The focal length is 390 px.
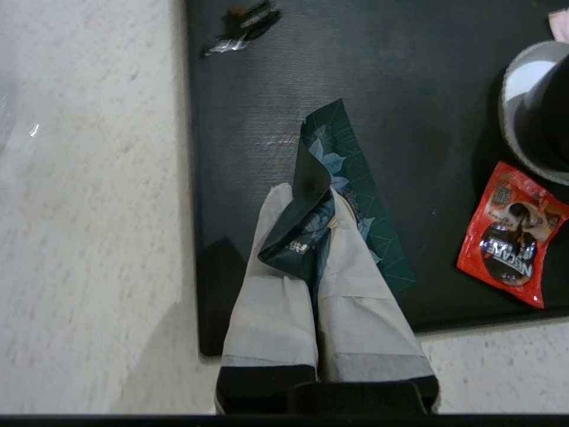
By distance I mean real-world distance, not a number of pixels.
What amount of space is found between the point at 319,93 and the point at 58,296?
0.19 meters

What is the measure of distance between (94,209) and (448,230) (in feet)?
0.71

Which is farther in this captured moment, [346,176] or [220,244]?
[220,244]

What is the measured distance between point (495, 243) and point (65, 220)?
0.26 m

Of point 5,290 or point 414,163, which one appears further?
point 414,163

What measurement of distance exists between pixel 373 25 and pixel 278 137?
0.11m

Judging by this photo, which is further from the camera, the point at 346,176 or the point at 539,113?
the point at 539,113

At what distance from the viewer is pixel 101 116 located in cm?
21.7

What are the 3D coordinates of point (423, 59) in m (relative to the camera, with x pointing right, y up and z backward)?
(0.094, 0.105, -0.271)

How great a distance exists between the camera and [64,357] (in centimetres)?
19.1

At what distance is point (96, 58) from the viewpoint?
0.729 feet

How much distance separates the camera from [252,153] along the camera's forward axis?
23.1cm

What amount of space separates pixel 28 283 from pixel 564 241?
33.1 cm

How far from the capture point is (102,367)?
19.5 cm

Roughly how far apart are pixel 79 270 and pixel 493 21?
1.065 feet

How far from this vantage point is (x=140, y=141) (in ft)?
0.72

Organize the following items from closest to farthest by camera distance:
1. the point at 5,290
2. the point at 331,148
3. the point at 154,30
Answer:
the point at 331,148 < the point at 5,290 < the point at 154,30

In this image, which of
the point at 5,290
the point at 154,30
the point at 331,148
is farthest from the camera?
the point at 154,30

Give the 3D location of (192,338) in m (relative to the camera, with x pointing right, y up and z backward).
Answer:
(-0.051, -0.068, -0.208)

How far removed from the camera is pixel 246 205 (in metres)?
0.23

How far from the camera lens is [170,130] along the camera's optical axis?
0.738 ft

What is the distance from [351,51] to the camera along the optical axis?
0.26 meters

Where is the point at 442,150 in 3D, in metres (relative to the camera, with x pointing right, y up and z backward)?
(0.104, 0.041, -0.263)
